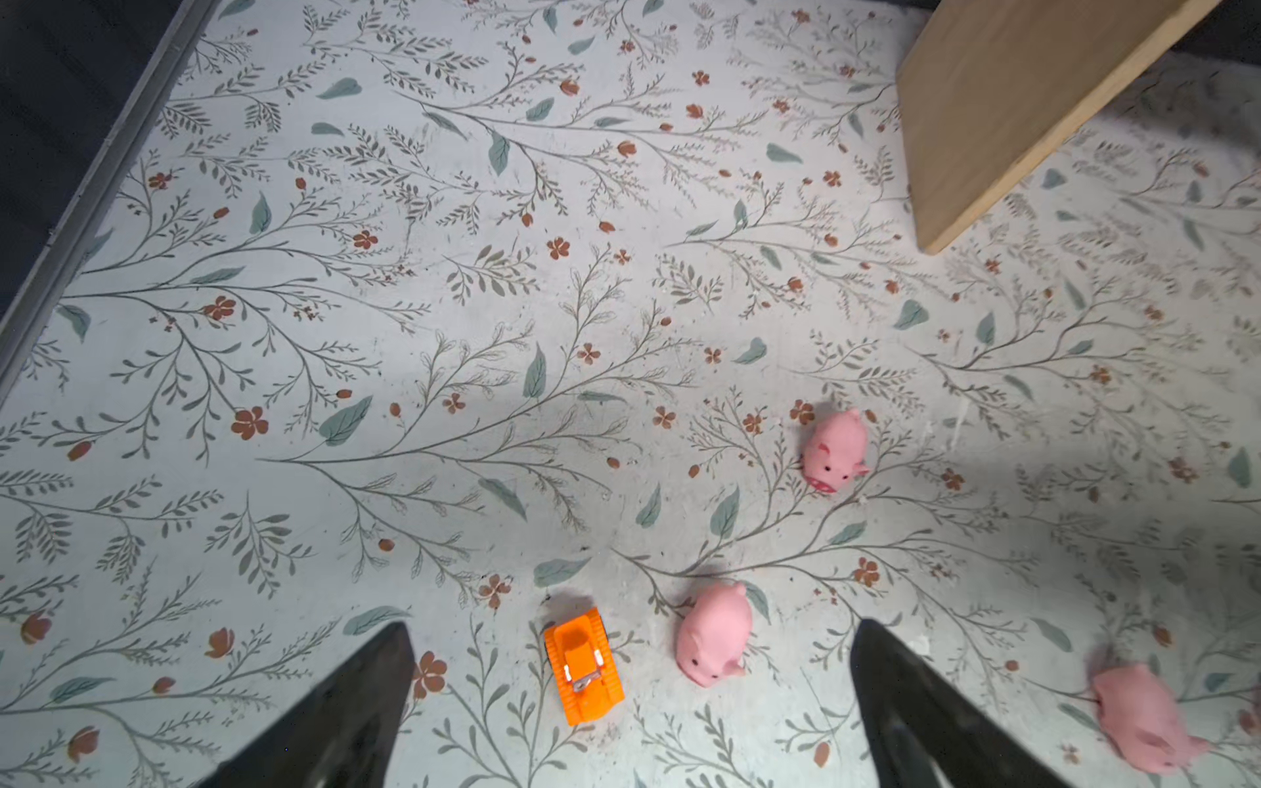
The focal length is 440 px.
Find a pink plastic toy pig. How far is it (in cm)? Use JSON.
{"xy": [716, 628], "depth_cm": 21.9}
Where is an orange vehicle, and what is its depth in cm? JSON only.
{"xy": [580, 652], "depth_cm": 20.0}
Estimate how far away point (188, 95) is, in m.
0.319
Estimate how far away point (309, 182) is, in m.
0.307
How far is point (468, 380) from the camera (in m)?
0.273
